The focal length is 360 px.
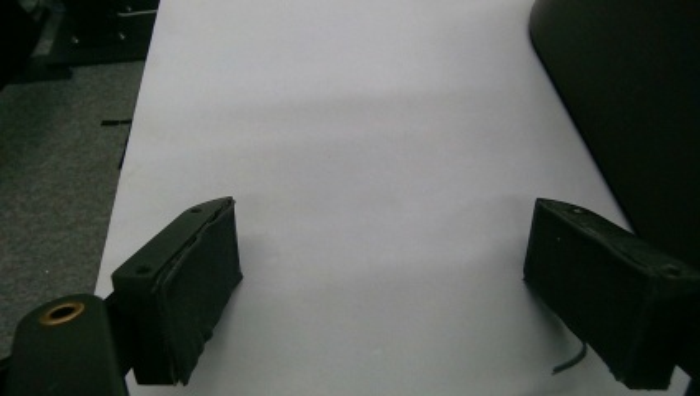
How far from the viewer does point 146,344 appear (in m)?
0.070

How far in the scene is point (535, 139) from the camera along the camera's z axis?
0.555 feet

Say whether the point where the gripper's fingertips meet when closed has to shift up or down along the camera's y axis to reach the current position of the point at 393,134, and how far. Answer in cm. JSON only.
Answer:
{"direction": "up", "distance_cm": 3.8}

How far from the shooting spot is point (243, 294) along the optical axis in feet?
0.442

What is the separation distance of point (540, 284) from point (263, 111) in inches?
5.52

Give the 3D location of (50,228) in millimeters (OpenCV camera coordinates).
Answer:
(-721, 73, 854)

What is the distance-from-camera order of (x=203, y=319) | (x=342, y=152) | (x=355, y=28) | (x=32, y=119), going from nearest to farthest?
(x=203, y=319)
(x=342, y=152)
(x=355, y=28)
(x=32, y=119)

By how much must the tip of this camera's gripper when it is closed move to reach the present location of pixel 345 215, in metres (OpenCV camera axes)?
(-0.011, 0.000, 0.038)

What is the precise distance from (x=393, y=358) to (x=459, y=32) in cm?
17.7

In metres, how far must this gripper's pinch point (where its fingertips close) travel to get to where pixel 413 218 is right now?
0.040

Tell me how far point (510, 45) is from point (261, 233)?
16.9 centimetres

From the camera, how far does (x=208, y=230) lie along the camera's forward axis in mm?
87

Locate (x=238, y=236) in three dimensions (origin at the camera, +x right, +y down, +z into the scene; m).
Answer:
(-0.045, 0.016, 0.146)

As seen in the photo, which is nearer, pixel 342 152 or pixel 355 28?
pixel 342 152

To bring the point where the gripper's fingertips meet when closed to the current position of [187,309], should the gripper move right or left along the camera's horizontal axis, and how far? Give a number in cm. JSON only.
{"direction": "left", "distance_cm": 4.4}

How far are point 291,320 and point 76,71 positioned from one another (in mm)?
1328

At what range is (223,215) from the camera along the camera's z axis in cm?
9.5

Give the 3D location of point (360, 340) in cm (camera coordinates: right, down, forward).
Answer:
(0.4, 5.1, 12.8)

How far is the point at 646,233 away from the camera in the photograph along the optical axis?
0.141 meters

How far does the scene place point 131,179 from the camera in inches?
6.23

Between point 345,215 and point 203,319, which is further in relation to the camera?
point 345,215

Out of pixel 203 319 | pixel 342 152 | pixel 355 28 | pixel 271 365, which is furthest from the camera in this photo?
pixel 355 28

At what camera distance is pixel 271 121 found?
0.571 ft

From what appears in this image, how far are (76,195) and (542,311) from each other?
3.539 ft

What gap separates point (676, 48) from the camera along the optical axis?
4.86 inches

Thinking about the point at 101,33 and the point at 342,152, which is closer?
the point at 342,152

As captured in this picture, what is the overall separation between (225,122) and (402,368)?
0.134m
